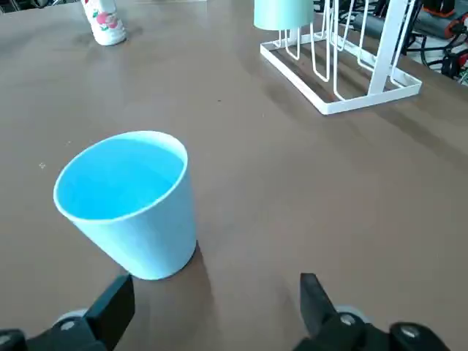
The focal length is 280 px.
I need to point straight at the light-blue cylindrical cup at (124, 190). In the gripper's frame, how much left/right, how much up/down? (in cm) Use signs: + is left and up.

+7.2, +3.9

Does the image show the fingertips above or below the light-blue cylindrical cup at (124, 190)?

below

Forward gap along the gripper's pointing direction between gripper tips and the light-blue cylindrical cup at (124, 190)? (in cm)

5.4

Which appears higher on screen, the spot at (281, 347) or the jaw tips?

the jaw tips

